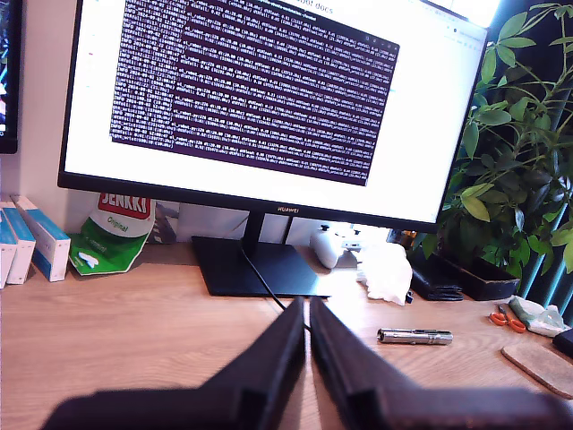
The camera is 26 cm above the tabletop.
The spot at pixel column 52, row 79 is 21 cm above the tabletop.
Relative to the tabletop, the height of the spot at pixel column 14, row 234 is 5 cm.
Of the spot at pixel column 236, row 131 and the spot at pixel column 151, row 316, the spot at pixel column 236, row 131 is higher.
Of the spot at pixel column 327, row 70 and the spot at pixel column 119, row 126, the spot at pixel column 327, row 70 is higher.
